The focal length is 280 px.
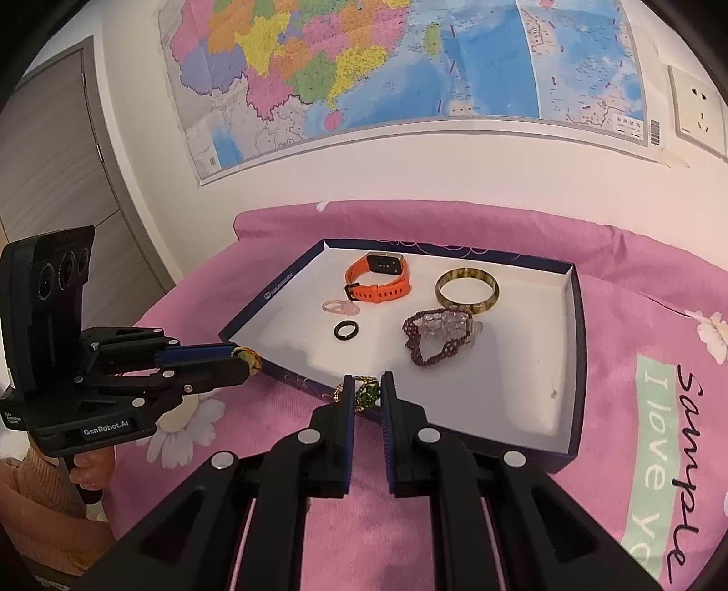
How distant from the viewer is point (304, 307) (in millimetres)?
298

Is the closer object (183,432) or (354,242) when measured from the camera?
(183,432)

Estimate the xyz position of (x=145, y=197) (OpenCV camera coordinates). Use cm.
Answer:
(-105.9, -56.6, 94.2)

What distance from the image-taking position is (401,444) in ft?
0.256

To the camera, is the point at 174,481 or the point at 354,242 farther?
the point at 354,242

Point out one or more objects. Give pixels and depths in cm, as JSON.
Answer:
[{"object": "dark green stone", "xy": [368, 394], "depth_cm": 13.1}]

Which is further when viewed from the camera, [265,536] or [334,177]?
[334,177]

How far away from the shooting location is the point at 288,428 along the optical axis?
191mm

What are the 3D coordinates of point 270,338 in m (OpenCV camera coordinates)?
(-0.096, 0.024, 0.272)

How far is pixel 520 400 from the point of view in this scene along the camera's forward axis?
0.536ft

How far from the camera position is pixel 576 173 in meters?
0.215

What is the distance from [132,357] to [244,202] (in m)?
0.538

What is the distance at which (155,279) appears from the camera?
1142mm

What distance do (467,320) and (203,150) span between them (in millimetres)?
708

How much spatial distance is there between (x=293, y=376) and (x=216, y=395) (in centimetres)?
9.9

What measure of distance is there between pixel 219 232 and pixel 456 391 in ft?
2.587

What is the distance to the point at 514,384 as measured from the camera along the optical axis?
0.174m

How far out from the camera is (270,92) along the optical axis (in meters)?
0.336
